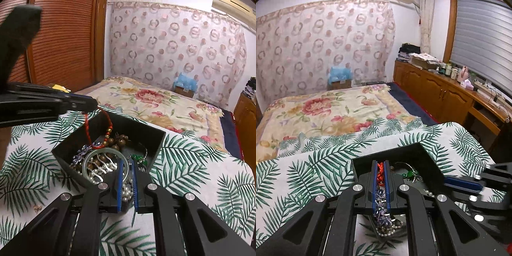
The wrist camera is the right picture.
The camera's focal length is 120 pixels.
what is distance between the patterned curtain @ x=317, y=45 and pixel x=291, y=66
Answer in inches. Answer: Best guess: 19.4 in.
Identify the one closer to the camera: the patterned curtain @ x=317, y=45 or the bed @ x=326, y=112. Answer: I'd say the bed.
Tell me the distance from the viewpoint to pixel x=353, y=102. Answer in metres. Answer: Estimated at 1.016 m.
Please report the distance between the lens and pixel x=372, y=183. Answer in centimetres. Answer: It's 8.5 cm away.
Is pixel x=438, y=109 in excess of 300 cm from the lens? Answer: No
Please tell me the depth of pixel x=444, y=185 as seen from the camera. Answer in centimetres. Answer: I'd say 13.0 cm.
